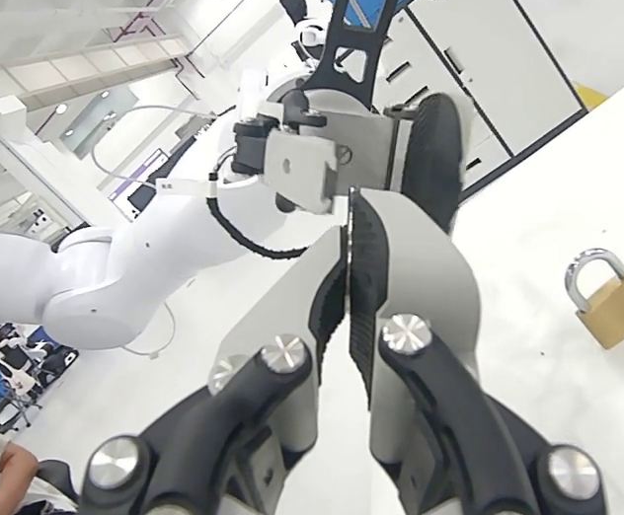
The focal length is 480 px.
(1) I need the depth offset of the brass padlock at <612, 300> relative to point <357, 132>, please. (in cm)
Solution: approx. 5.6 cm
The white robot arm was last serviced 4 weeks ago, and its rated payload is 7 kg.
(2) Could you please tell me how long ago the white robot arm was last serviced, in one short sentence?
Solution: It was last serviced 4 weeks ago.
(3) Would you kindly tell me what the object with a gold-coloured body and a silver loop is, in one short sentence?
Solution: It is a padlock.
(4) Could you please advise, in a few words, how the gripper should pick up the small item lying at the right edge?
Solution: Grip its flat body sides firmly.
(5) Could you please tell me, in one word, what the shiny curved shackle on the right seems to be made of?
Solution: Metal
